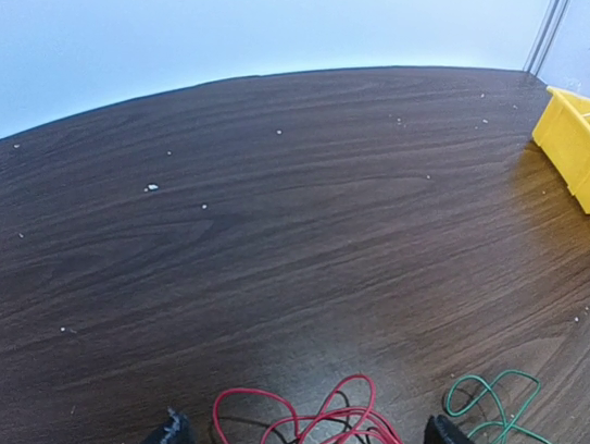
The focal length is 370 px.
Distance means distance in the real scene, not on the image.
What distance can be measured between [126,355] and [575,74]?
0.88 metres

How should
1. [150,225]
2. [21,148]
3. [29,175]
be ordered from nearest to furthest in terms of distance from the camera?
[150,225] < [29,175] < [21,148]

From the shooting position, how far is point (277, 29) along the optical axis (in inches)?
17.37

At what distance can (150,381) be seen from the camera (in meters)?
0.19

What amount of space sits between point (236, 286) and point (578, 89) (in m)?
0.79

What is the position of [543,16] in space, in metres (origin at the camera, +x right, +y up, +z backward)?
(0.512, 0.440, -0.561)

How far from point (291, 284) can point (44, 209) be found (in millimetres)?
233

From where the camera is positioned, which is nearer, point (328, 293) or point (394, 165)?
point (328, 293)

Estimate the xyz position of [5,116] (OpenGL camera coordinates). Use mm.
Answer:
(-373, 142, -360)

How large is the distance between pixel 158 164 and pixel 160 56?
7.15 inches

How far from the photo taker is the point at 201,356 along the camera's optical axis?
20.7cm

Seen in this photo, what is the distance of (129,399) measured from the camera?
0.18m

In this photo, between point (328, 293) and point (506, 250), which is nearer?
point (328, 293)

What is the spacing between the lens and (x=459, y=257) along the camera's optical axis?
0.891 feet

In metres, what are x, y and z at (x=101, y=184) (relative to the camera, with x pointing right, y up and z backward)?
(-0.176, 0.036, -0.301)

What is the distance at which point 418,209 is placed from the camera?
0.30m

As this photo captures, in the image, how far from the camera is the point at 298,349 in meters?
0.21

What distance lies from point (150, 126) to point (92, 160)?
73mm

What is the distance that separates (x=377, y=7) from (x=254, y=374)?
501 millimetres

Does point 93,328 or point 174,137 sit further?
point 174,137

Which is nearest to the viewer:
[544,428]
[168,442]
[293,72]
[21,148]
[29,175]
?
[168,442]

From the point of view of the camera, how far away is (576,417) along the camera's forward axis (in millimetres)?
180

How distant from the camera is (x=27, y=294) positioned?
220 millimetres
